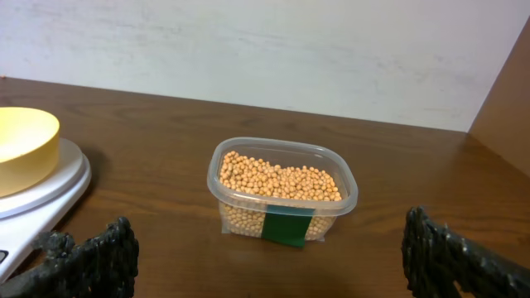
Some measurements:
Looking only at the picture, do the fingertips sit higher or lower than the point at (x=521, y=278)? Higher.
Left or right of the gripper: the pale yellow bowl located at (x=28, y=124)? Left.
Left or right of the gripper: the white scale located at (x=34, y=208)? Left.
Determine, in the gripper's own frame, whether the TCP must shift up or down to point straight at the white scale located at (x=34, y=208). Down.
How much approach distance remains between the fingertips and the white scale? 14.0 centimeters.
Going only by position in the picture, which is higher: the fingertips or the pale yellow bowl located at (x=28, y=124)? The pale yellow bowl located at (x=28, y=124).
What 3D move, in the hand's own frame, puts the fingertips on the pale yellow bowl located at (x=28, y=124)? Left 26.6 centimeters / down 3.0 centimeters / forward 21.1 centimeters.
